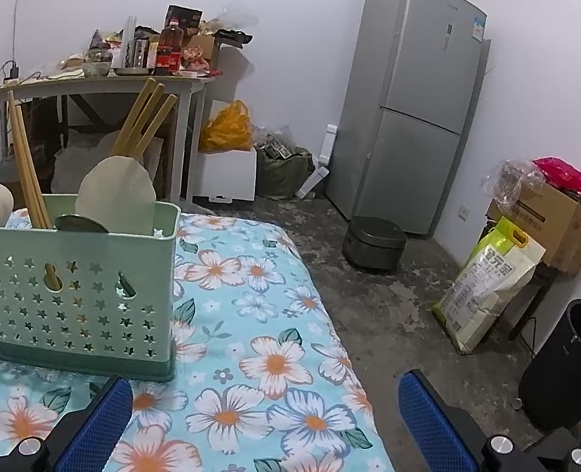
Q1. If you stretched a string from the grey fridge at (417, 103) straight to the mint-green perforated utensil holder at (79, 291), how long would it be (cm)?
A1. Roughly 191.1 centimetres.

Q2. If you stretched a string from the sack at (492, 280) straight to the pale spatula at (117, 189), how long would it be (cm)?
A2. Roughly 122.1 centimetres.

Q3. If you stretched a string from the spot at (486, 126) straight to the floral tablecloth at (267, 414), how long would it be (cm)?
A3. Roughly 215.5 centimetres.

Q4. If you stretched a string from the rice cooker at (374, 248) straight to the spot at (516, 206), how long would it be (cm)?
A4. Roughly 68.2 centimetres.

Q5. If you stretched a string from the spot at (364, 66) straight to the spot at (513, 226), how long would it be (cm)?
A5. Roughly 135.8 centimetres.

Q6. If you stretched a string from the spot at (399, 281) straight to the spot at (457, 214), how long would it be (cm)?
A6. Roughly 82.9 centimetres.

